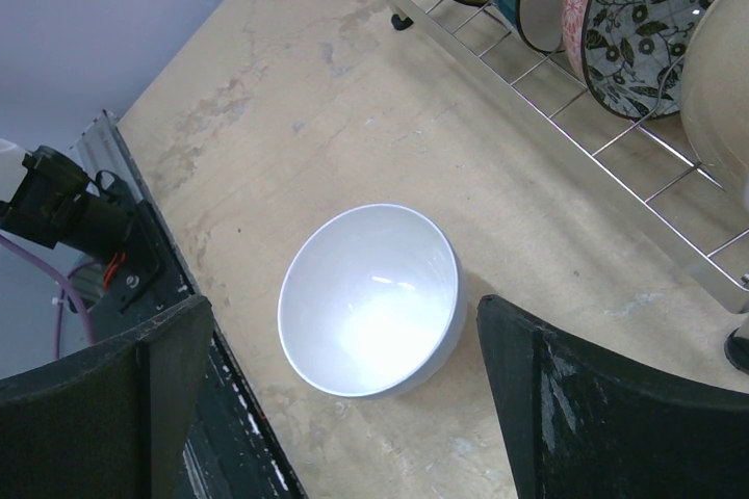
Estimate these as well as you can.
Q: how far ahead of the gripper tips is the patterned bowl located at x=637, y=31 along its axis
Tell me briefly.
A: About 173 millimetres, forward only.
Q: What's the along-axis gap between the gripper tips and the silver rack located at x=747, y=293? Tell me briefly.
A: 12 millimetres in the pointing direction.
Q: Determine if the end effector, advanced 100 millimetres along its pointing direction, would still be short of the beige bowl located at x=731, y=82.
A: No
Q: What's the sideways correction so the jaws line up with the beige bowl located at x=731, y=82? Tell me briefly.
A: Should be 136 millimetres right.
